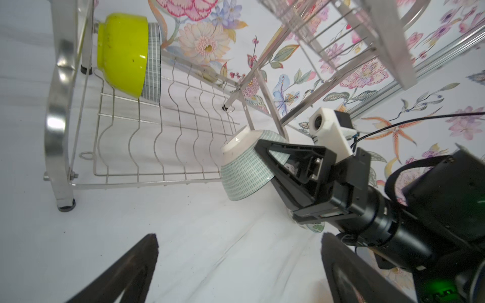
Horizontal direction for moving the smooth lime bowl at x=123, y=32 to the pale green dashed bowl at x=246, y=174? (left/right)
Right.
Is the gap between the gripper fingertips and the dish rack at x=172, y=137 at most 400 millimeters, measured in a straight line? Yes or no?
Yes.
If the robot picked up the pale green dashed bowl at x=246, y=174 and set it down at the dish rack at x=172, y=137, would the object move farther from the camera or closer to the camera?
Farther.
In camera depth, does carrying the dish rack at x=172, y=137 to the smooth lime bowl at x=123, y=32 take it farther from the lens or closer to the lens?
Closer.
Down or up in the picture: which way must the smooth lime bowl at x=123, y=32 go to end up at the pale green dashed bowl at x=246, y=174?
Down.
